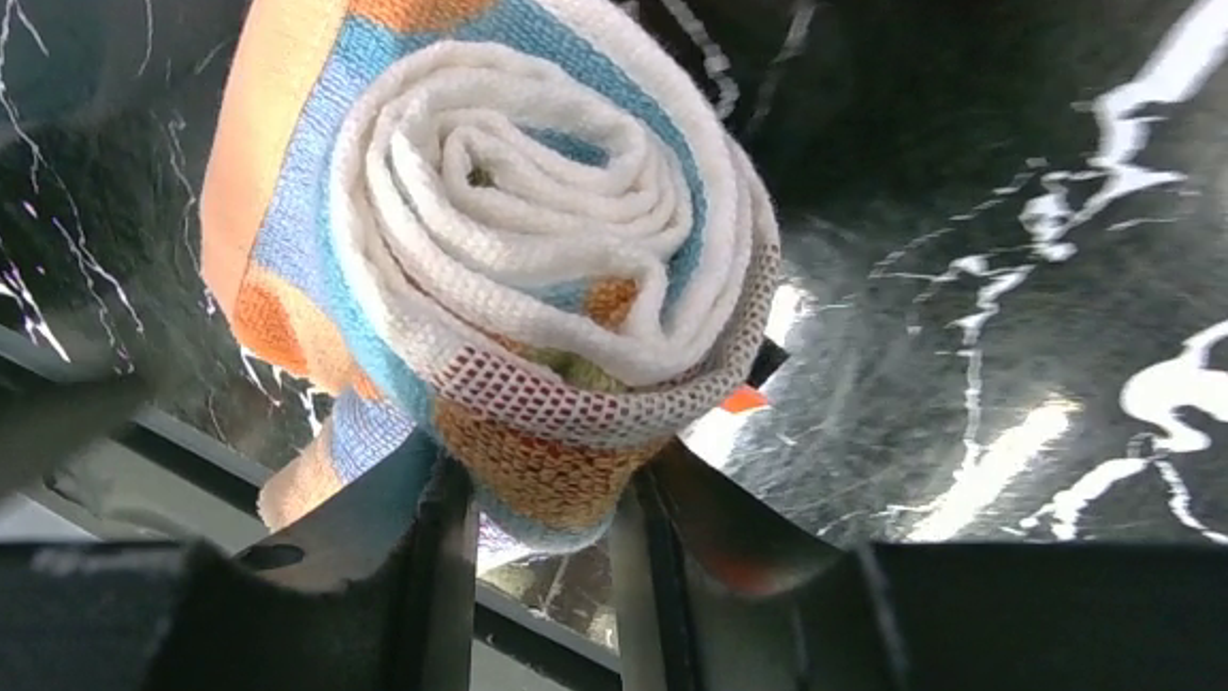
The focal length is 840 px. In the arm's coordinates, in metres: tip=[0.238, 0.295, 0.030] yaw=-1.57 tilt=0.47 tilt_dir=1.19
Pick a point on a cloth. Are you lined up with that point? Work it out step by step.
Cloth: at (487, 220)
Going straight down, the gripper lands at: (595, 316)
Error right in the image: about 0.003 m
Error up in the image: about 0.053 m
Image right, in the arm's axes = (cos(yaw), sin(yaw)) = (cos(-1.57), sin(-1.57)) = (0.001, -1.000)
Image up, in the arm's axes = (-sin(yaw), cos(yaw)) = (1.000, 0.001)
Move = error right * image right + error up * image up = 0.003 * (0.001, -1.000) + 0.053 * (1.000, 0.001) = (0.053, -0.003) m
Target = tip + move = (0.238, 0.295) + (0.053, -0.003) = (0.291, 0.292) m
Distance to move = sqrt(0.053^2 + (-0.003)^2) = 0.053 m
Lined up (within 0.02 m)? 0.053 >= 0.02, so no
